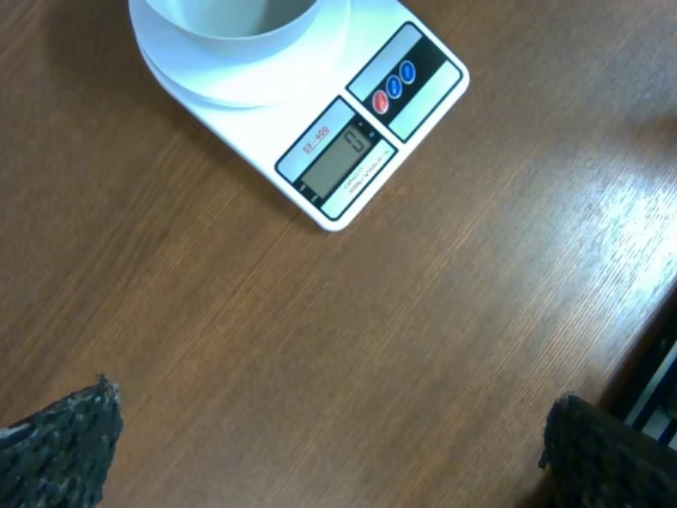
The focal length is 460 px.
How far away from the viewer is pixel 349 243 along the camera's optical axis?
12.71 inches

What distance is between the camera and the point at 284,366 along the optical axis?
0.313 metres

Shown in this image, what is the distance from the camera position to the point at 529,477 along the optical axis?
0.315 meters

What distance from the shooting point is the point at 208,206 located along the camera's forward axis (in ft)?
1.052

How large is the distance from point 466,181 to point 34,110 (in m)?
0.311

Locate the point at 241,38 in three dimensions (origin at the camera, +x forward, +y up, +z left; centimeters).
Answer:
(24.4, 11.5, 5.2)

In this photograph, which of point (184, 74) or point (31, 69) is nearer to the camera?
point (184, 74)

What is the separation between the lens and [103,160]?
321 mm

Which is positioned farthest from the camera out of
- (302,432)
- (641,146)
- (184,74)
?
(641,146)

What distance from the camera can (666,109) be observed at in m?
0.343

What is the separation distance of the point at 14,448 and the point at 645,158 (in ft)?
1.317

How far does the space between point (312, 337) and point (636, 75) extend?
31.4 centimetres

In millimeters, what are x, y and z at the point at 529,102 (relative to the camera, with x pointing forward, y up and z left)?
(338, 113, -142)

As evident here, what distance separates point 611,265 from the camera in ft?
1.085

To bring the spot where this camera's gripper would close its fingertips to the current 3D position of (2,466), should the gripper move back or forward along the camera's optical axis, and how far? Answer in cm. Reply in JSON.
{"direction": "back", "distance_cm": 3.2}

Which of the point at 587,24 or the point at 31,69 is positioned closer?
the point at 31,69

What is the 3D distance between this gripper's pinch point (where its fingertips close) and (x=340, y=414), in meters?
0.230

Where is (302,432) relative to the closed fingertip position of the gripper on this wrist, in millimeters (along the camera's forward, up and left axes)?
(215, -87, 24)

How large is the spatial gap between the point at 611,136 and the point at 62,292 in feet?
1.344

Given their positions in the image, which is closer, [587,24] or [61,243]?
[61,243]

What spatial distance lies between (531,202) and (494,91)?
8.7cm

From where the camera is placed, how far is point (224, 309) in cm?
31.5

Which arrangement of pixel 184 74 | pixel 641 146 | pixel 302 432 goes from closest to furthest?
pixel 184 74
pixel 302 432
pixel 641 146

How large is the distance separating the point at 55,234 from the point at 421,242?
0.254 m

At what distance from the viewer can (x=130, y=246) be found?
12.44 inches

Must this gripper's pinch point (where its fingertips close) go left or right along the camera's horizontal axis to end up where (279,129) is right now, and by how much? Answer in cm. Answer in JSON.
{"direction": "left", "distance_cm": 3.8}

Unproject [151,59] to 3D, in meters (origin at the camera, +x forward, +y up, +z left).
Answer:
(0.290, 0.123, 0.119)
